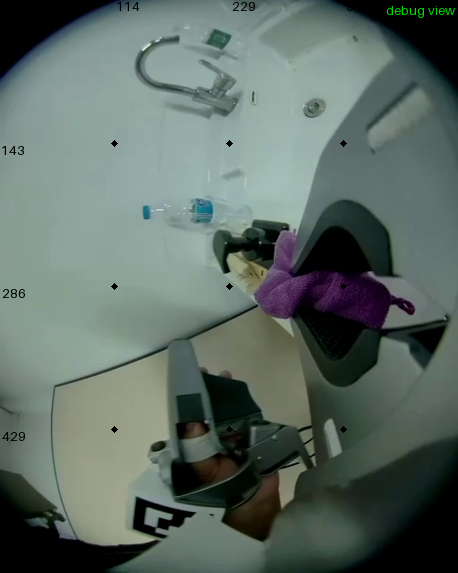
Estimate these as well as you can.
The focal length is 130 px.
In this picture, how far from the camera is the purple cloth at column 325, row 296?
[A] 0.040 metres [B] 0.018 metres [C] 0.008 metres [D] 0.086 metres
D
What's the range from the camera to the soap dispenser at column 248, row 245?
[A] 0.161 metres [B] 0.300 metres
A
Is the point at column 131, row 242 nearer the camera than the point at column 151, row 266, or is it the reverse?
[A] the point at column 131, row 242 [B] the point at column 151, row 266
A
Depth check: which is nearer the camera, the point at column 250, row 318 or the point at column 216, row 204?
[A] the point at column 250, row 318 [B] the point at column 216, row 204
B
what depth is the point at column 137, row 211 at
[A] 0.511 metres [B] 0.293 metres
B
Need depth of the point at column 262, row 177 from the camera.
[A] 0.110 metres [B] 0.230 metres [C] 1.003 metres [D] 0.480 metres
B
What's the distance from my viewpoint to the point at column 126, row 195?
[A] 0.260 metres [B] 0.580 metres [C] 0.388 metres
A
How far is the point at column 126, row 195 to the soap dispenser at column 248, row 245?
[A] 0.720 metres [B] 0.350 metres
B
